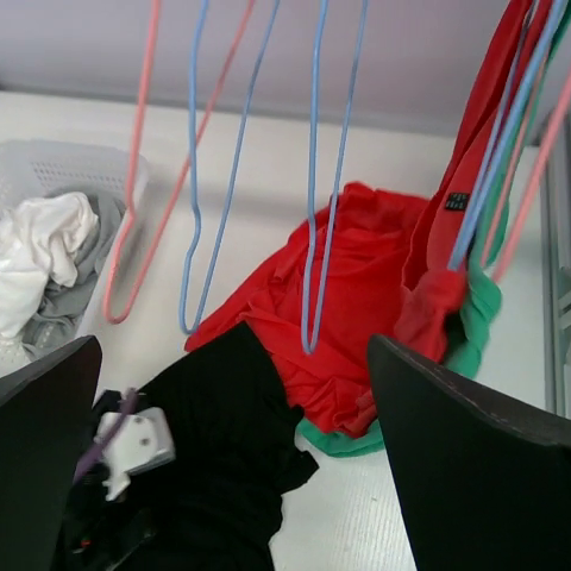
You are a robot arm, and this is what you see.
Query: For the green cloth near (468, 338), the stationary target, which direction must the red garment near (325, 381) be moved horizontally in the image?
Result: Right
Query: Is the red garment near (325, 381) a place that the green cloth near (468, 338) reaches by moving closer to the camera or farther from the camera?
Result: Farther
